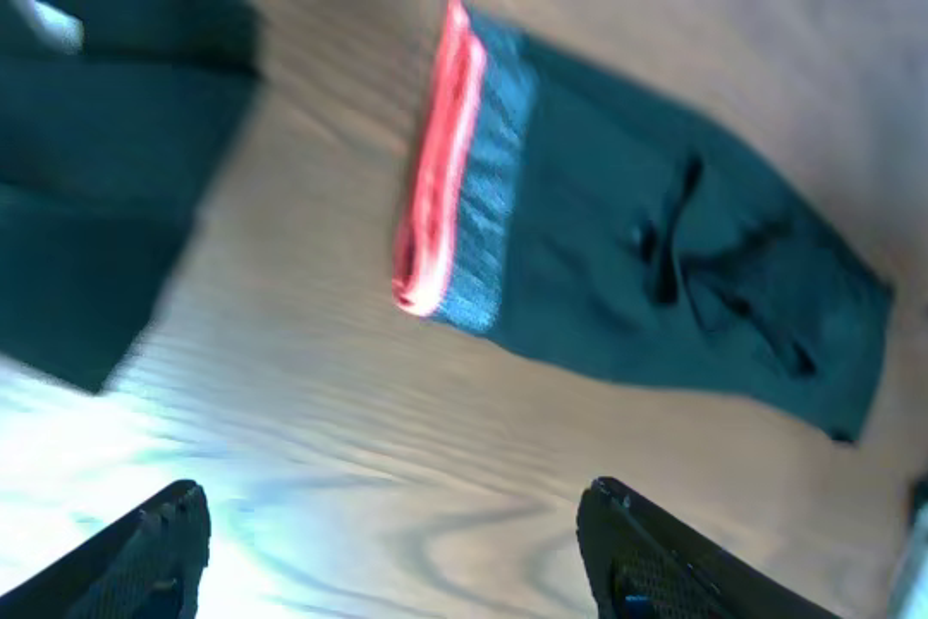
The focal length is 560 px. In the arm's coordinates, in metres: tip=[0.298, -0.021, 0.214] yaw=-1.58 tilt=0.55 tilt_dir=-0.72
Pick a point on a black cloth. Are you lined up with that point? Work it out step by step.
Black cloth: pixel (35, 153)
Going straight down, the gripper lands at: (241, 350)
Offset right in the picture ≈ -0.085 m
Offset up in the picture ≈ 0.086 m
Picture right, in the arm's axes = (cos(yaw), sin(yaw)) = (cos(-1.58), sin(-1.58)) = (-0.009, -1.000)
Picture up, in the arm's axes = (-sin(yaw), cos(yaw)) = (1.000, -0.009)
Move = offset right × picture right + offset up × picture up = -0.085 × (-0.009, -1.000) + 0.086 × (1.000, -0.009) = (0.087, 0.084) m
Goal = tip + move = (0.298, -0.021) + (0.087, 0.084) = (0.385, 0.063) m
Length of the move = √(0.087² + 0.084²) = 0.121 m
Lined up (within 0.02 m)? 0.121 ≥ 0.02, so no
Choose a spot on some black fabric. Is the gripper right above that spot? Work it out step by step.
Black fabric: pixel (688, 286)
Going straight down, the gripper lands at: (241, 350)
Offset right in the picture ≈ 0.304 m
Offset up in the picture ≈ 0.038 m
Picture right, in the arm's axes = (cos(yaw), sin(yaw)) = (cos(-1.58), sin(-1.58)) = (-0.009, -1.000)
Picture up, in the arm's axes = (-sin(yaw), cos(yaw)) = (1.000, -0.009)
Move = offset right × picture right + offset up × picture up = 0.304 × (-0.009, -1.000) + 0.038 × (1.000, -0.009) = (0.035, -0.304) m
Goal = tip + move = (0.298, -0.021) + (0.035, -0.304) = (0.333, -0.325) m
Length of the move = √(0.035² + (-0.304)²) = 0.306 m
Lined up (within 0.02 m)? 0.306 ≥ 0.02, so no
